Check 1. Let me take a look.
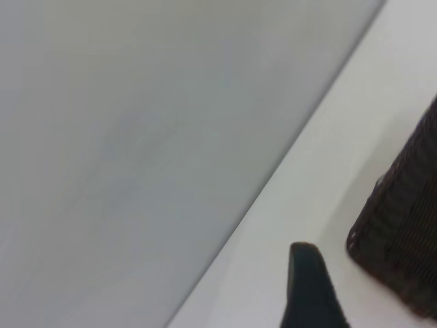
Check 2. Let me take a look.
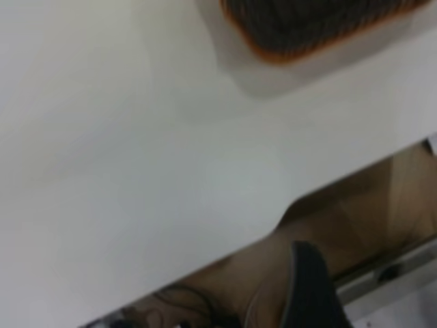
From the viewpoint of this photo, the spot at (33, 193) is 0.510m away.
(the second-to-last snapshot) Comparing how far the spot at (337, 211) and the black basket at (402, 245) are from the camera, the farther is the spot at (337, 211).
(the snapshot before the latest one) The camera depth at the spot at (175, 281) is 0.872m.
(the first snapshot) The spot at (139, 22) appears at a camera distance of 0.577m.
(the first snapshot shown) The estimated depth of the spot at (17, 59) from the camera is 0.497m.
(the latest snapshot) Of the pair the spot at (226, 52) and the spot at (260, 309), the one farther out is the spot at (260, 309).
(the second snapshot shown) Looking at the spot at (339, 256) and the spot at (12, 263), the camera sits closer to the spot at (12, 263).
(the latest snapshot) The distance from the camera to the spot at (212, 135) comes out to 0.521m.
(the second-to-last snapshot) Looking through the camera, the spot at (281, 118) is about 0.883m away.
